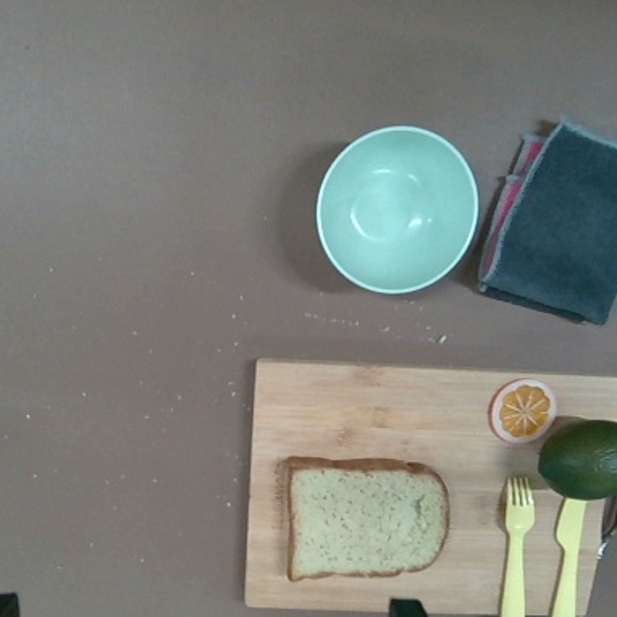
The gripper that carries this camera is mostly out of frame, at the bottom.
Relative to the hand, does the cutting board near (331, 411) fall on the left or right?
The answer is right.

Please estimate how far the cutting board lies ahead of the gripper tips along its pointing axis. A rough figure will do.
Looks like 0.38 m.

